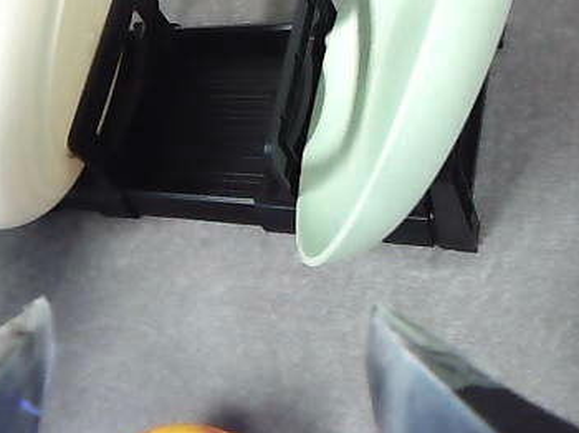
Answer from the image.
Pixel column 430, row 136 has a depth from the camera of 212 mm.
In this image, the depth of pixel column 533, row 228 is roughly 336 mm.
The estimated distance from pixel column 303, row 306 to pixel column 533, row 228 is 107 mm.
